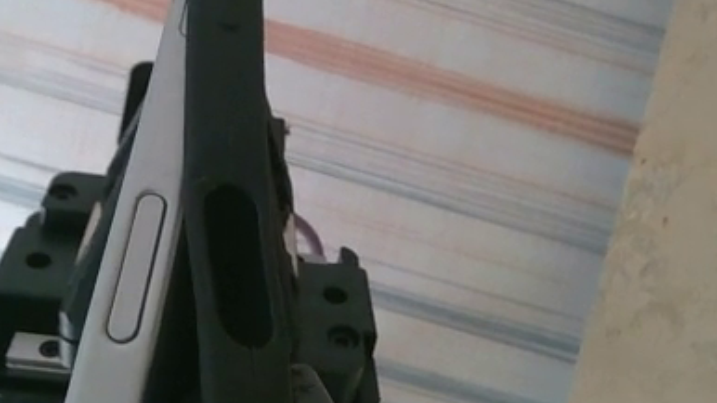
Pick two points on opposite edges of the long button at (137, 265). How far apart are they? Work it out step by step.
Actual size ≈ 1.8 cm
Opposite edges: (119, 342), (155, 196)
Apparent size = √((155 − 119)² + (342 − 196)²) = 150 px
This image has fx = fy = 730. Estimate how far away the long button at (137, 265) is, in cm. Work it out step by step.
Distance from the camera = focal length × actual size / apparent size = 730 × 1.8 / 150 = 8.8 cm
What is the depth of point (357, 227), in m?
0.748
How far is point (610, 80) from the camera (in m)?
0.753
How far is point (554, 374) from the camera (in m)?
0.750
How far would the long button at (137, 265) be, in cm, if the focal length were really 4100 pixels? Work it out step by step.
Distance from the camera = focal length × actual size / apparent size = 4100 × 1.8 / 150 = 49.2 cm
